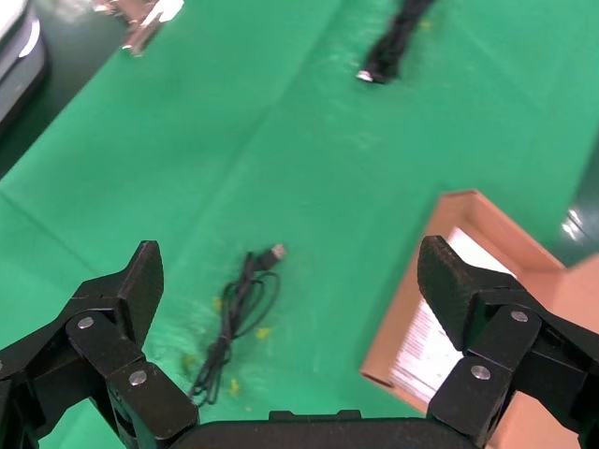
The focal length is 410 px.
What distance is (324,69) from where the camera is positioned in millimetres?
459

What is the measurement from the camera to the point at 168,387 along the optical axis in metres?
0.077

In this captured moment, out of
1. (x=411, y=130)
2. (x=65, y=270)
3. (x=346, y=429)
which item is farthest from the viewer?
(x=411, y=130)

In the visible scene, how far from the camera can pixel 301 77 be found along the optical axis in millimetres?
445

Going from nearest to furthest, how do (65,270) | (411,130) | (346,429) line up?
1. (346,429)
2. (65,270)
3. (411,130)

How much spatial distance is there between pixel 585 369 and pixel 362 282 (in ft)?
1.216

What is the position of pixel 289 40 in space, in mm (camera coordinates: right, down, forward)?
(-11, -198, 441)

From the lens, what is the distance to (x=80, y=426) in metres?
0.325

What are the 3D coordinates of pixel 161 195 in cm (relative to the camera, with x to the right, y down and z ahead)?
(-12.8, -2.7, 36.9)

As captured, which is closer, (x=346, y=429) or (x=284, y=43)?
(x=346, y=429)

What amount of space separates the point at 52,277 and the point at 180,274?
4.20 inches

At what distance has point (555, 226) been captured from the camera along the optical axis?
0.624 meters

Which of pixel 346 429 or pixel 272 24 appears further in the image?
pixel 272 24

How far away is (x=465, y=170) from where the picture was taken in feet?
1.793

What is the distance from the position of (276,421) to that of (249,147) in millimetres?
364

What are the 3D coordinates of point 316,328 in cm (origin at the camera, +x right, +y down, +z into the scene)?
(1.7, 11.1, 43.5)

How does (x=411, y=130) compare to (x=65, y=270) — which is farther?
(x=411, y=130)

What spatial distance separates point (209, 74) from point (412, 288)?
31.7cm

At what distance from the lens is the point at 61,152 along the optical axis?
1.089ft

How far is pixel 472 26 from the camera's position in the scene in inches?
22.59

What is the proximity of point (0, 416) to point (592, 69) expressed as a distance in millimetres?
864

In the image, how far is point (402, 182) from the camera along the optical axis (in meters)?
0.497

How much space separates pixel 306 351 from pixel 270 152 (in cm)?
21.0
